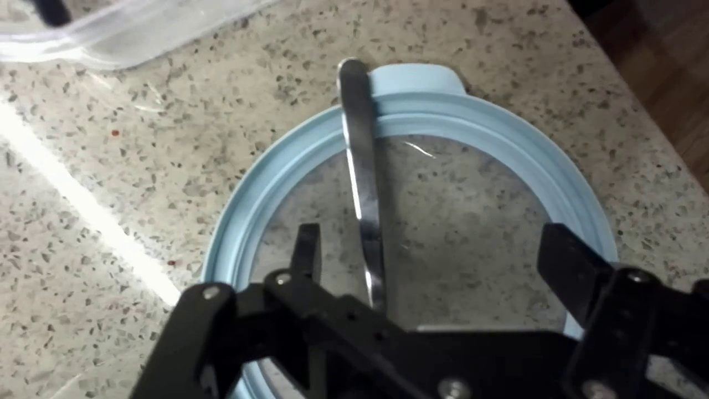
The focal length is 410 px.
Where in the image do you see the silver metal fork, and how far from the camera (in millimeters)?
(365, 183), 175 millimeters

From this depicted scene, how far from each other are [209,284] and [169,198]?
0.084 metres

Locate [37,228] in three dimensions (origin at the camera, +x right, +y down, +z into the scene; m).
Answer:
(-0.133, 0.012, 0.170)

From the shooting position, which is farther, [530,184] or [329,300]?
[530,184]

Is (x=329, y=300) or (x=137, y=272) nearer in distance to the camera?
(x=329, y=300)

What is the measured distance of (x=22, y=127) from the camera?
168mm

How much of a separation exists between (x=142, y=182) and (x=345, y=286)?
0.100m

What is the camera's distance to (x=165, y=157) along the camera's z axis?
0.176 metres

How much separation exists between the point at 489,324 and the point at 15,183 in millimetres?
218

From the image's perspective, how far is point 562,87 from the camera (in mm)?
198

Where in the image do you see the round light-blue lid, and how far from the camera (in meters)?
[515, 138], 0.184 meters

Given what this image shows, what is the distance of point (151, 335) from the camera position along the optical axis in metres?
0.177

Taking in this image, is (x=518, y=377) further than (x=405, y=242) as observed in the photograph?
No

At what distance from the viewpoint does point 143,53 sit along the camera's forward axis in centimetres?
17.2

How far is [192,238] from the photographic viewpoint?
0.584 feet

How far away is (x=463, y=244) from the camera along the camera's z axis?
19.3cm

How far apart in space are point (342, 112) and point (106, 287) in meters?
0.125

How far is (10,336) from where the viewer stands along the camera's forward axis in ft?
0.557

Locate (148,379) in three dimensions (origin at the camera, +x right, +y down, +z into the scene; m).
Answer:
(-0.041, 0.035, 0.079)
